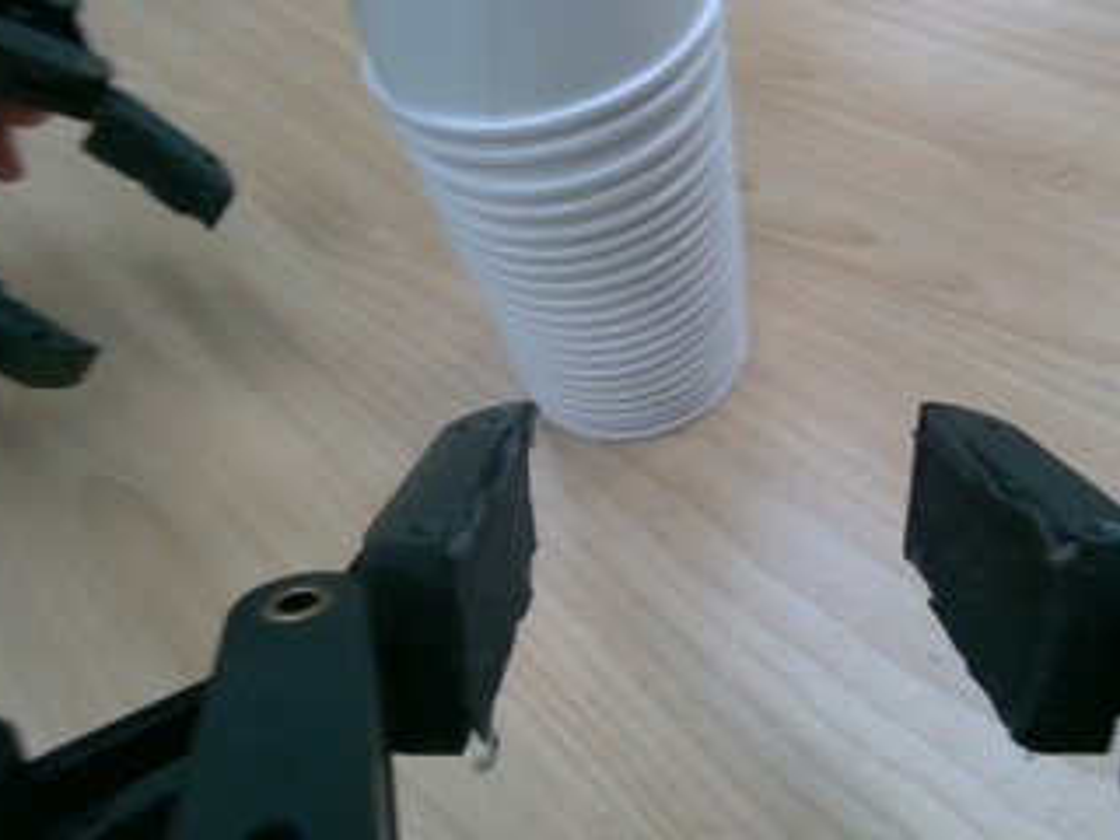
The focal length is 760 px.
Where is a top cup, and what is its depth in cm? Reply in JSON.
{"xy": [488, 64], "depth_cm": 12.7}
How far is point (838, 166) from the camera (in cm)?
27.3
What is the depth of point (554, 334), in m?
0.184
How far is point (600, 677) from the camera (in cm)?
18.8
